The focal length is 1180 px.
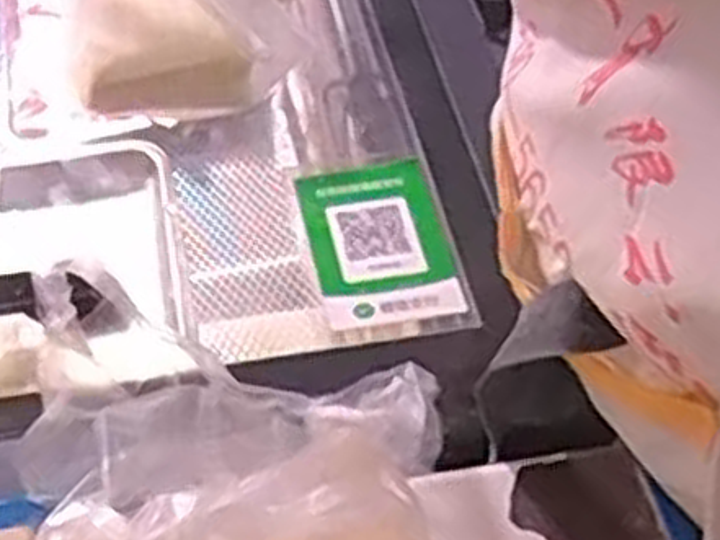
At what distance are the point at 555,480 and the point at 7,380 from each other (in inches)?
16.78

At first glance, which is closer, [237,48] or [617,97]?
[617,97]

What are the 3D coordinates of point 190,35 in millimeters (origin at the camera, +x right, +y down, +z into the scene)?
(-109, -151, 748)

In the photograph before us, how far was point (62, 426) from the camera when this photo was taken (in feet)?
1.893

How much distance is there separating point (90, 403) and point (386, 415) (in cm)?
15.4

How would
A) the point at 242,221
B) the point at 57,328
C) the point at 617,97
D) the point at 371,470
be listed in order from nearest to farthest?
the point at 617,97 → the point at 371,470 → the point at 57,328 → the point at 242,221

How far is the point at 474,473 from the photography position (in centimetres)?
57.7

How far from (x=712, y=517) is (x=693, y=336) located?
0.517ft

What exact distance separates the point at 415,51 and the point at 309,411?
0.380 metres

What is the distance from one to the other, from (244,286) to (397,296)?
0.455 m

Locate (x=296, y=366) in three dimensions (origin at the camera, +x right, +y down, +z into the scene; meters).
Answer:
(-0.036, 0.053, 0.658)

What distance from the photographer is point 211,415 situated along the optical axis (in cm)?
53.3

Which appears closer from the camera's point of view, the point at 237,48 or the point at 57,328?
the point at 57,328

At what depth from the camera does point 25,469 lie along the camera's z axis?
1.896 feet

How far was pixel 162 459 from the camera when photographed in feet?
1.660

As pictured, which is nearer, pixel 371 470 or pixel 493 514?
pixel 371 470

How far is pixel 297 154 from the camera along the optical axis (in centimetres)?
115.8

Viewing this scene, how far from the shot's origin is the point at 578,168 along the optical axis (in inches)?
16.45

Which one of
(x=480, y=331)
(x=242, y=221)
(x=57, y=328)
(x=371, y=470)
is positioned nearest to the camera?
(x=371, y=470)

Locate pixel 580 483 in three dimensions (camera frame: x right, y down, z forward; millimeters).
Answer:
(103, 101, 577)

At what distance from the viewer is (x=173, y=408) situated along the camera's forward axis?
1.716ft

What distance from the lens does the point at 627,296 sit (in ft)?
1.305

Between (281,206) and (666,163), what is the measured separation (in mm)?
823
